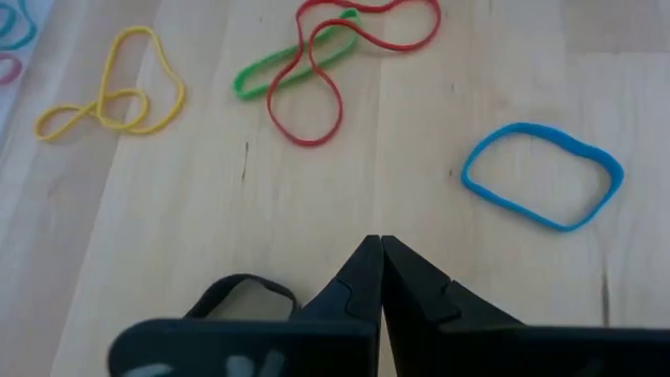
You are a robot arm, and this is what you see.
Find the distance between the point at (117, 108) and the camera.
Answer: 187mm
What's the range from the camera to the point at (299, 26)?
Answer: 191mm
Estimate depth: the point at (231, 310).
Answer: 149mm
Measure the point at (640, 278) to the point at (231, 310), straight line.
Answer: 172mm
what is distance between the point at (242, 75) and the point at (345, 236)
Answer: 104mm
